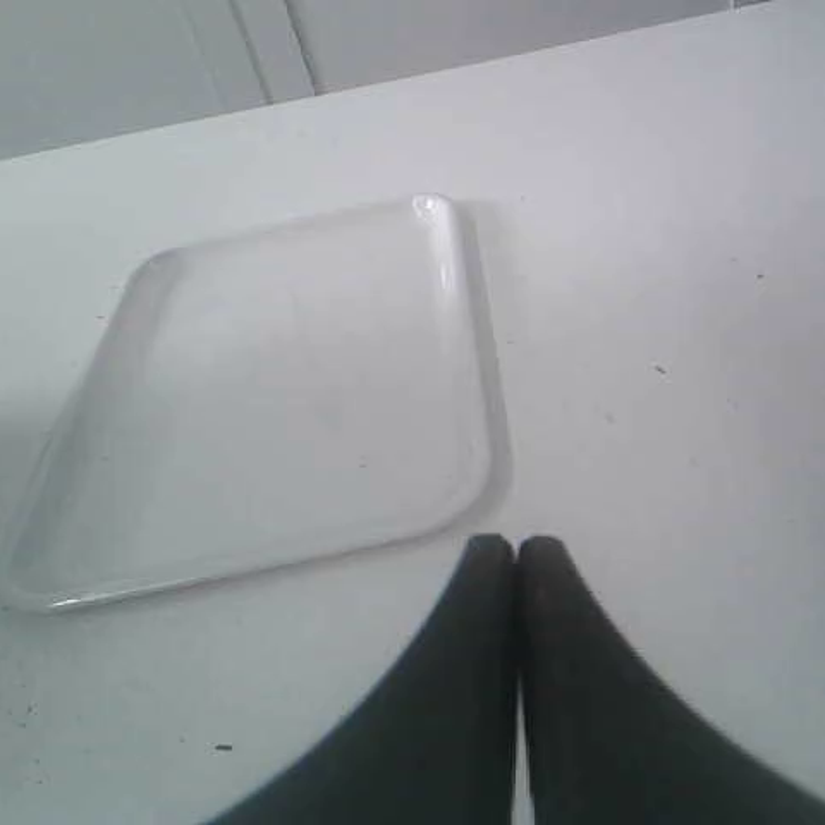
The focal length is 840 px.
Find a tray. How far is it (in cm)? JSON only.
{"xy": [268, 394], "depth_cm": 38.0}
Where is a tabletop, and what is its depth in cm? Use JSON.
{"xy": [818, 430], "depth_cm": 30.9}
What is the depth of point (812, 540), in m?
0.275
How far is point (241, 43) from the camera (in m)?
0.598
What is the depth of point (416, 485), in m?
0.321
